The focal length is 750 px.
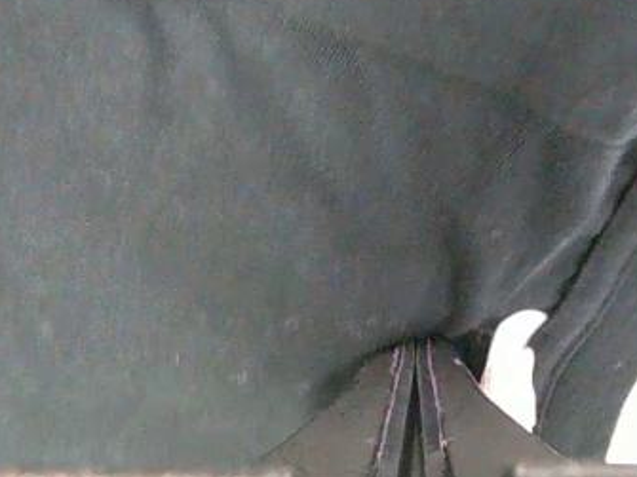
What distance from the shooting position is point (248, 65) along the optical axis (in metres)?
0.128

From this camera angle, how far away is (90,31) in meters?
0.128

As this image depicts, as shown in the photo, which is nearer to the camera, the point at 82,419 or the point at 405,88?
the point at 405,88

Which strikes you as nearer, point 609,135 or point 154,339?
point 609,135

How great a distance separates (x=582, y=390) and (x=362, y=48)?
0.256 ft

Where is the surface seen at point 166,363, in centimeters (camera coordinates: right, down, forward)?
(-2.8, 2.4, 14.6)

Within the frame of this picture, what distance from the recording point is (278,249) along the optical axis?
5.33 inches

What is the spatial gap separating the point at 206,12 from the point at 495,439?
8.3cm

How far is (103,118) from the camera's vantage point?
132mm

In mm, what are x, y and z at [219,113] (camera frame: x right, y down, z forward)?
(-16, -21, 130)

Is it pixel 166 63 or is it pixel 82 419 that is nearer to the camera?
pixel 166 63

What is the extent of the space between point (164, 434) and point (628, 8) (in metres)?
0.116

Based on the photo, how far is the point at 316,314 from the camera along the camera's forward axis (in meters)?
0.138

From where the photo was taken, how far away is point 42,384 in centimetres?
15.1

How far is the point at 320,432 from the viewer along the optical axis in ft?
0.304

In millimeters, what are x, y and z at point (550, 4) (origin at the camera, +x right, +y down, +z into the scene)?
(37, -38, 117)

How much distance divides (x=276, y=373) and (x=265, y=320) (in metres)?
0.011

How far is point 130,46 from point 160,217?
0.096 feet

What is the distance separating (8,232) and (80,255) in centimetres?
1.3

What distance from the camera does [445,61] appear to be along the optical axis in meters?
0.124

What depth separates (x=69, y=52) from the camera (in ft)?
0.425
